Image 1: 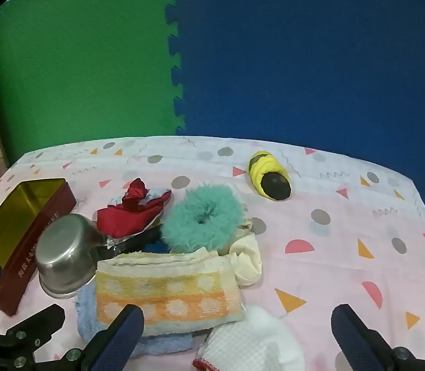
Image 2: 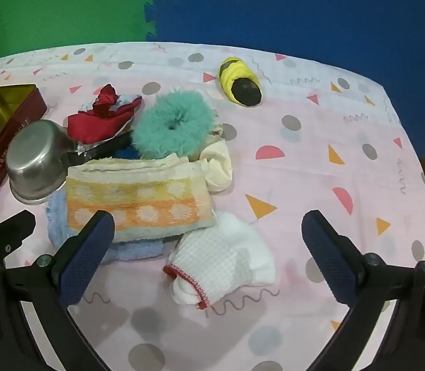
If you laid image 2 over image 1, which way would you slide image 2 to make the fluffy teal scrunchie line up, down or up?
Down

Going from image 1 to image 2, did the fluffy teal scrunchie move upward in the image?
Yes

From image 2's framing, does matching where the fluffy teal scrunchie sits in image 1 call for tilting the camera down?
No

